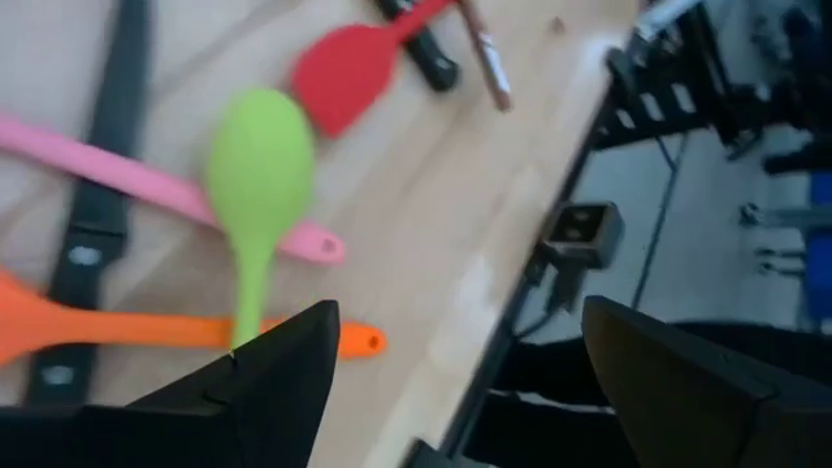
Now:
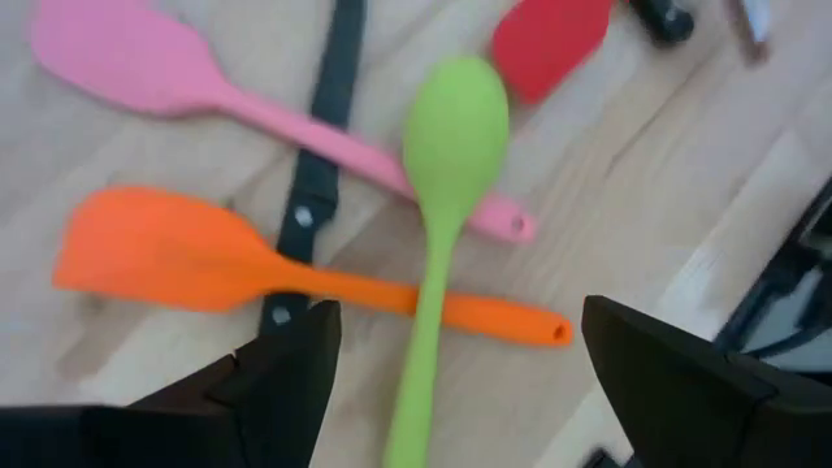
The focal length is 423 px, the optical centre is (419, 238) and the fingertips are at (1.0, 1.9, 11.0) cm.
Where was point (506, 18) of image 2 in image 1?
[305, 55]
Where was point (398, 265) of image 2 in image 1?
[206, 297]
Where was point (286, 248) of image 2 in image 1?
[62, 293]
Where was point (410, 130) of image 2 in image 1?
[211, 160]
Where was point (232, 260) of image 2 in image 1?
out of view
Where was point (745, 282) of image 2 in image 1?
[510, 280]
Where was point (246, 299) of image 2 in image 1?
[10, 361]
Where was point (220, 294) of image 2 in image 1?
out of view
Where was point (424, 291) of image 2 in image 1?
[238, 322]
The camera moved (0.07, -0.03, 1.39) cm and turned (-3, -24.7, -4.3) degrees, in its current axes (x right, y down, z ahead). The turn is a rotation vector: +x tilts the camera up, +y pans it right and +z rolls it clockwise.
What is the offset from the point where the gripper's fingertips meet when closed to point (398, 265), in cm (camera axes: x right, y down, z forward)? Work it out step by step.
Match in image 1: (206, 297)
Lens distortion: small
Without the rotation = (206, 297) rotated by (3, 24.7, 4.3) degrees = (402, 261)
Shift in x = 402 - 398 = 4 px, too small to triangulate
Depth: about 18.1 cm
Right of the camera = (x - centre x) * depth / focal length = (398 - 419) * 18.1 / 423 = -0.9 cm
Down from the camera = (y - centre y) * depth / focal length = (265 - 238) * 18.1 / 423 = 1.2 cm
From the fingertips = (right, down, depth) - fingertips = (-0.9, 1.2, 18.1) - (1.0, 1.9, 11.0) = (-1.9, -0.7, 7.1) cm
Would closing now pinch that exact spot? no
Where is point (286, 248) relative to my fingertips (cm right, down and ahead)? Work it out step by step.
Match in image 1: (62, 293)
Lens distortion: small, but the shift is too small to rely on once the turn is undone
Depth: about 16.0 cm
Right of the camera = (x - centre x) * depth / focal length = (286 - 419) * 16.0 / 423 = -5.0 cm
Down from the camera = (y - centre y) * depth / focal length = (248 - 238) * 16.0 / 423 = 0.4 cm
From the fingertips = (right, down, depth) - fingertips = (-5.0, 0.4, 16.0) - (1.0, 1.9, 11.0) = (-6.0, -1.5, 5.0) cm
Would closing now pinch that exact spot? no
